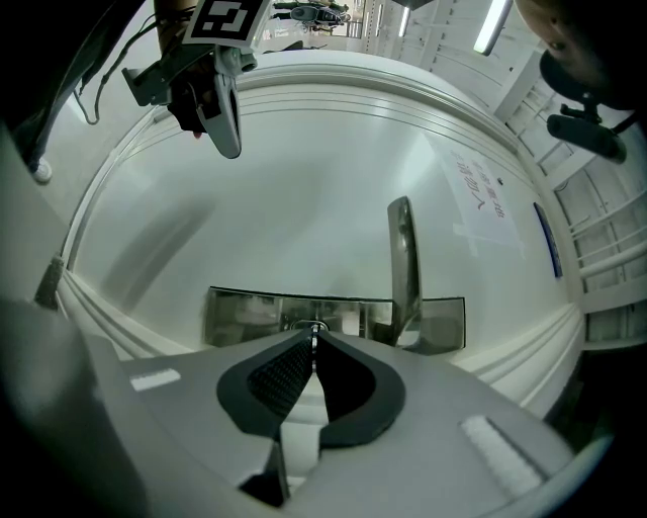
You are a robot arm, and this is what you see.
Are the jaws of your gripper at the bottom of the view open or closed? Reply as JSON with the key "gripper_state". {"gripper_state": "closed"}
Along the viewing direction, how far away is the point at (205, 269)? A rough figure will do. 17 centimeters.
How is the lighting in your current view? Bright, with dark edges
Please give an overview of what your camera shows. I see a wide, curved view of a pale work surface with a shiny rectangular metal piece and an upright metal strip near my gripper. A sheet with red markings and a blue object lie towards the right, and another gripper with a black-and-white square marker is at the upper left. Ceiling beams and lights of a large indoor space are visible beyond.
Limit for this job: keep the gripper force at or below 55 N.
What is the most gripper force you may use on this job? 55 N
Of the shiny plate near (253, 316) and the point at (410, 323), which has the smaller depth? The point at (410, 323).
please estimate depth for the point at (292, 131)
A rough figure will do. 26 centimeters.
Not the pixel distance, the real one: how far is the point at (349, 279) from the shiny plate near (253, 316)? A rough figure will do. 11 centimeters.
